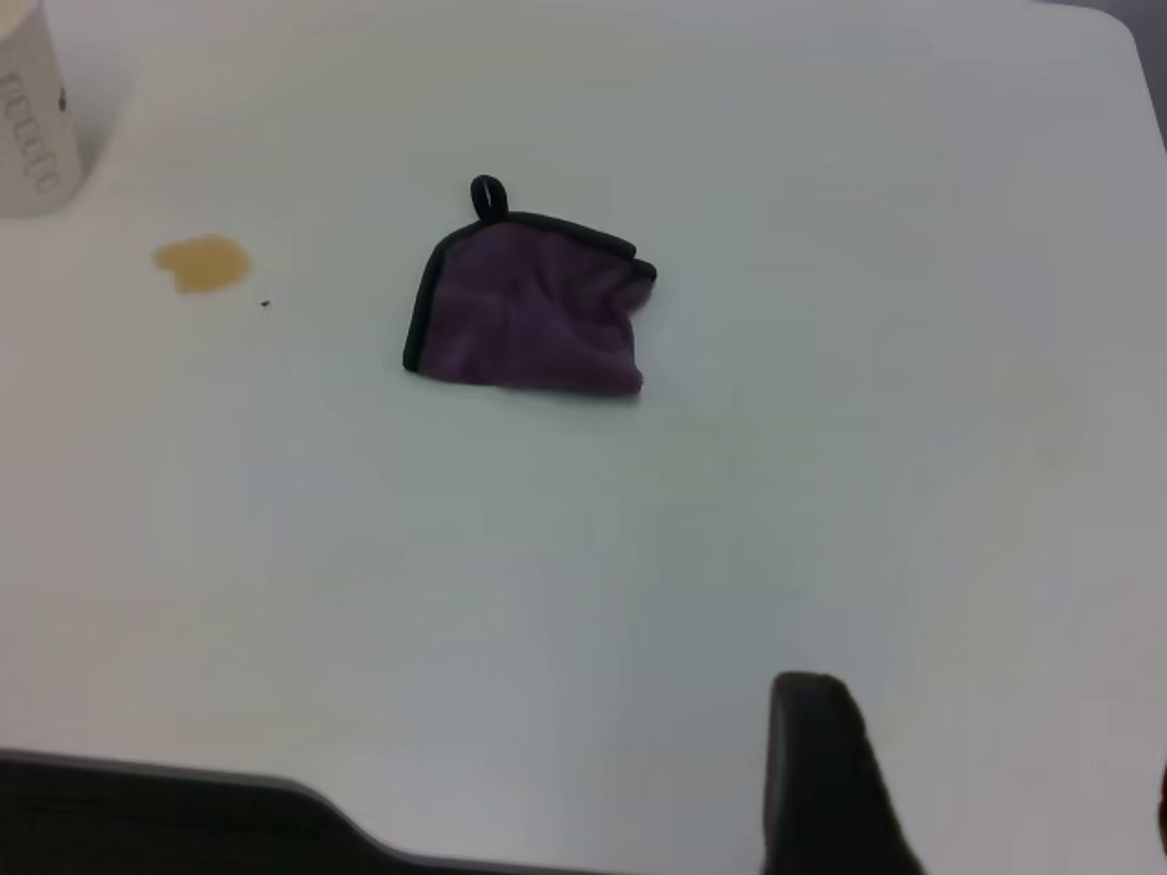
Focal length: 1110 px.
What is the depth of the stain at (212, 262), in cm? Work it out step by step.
Physical size ≈ 4.0 cm
Endpoints: (171, 272), (247, 255)
Size in the image = √((247 - 171)² + (272 - 255)²) = 78 px
Distance from the camera = focal length × physical size / size in the image = 1110 × 4.0 / 78 = 56.9 cm
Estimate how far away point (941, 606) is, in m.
0.513
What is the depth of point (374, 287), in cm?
58.9
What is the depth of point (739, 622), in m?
0.503
